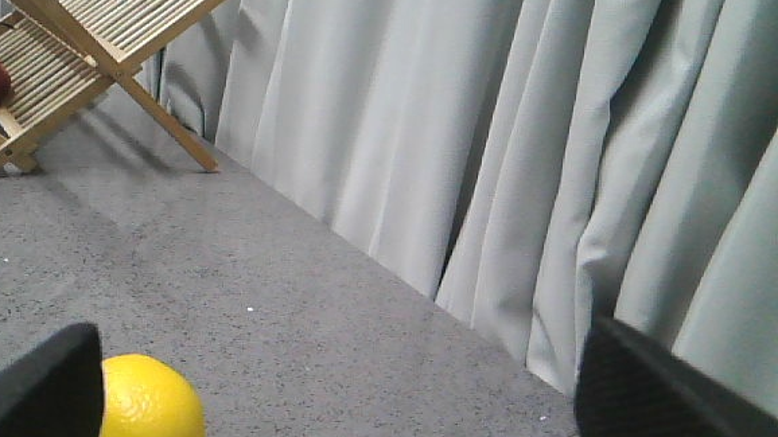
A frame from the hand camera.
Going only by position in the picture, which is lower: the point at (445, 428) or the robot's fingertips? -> the point at (445, 428)
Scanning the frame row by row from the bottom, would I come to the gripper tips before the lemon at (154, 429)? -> no
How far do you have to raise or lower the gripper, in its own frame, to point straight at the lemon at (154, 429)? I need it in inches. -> 6.4 in down
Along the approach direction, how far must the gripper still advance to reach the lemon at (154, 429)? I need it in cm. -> roughly 17.4 cm
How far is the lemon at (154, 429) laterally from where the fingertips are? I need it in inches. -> 3.9 in to the left
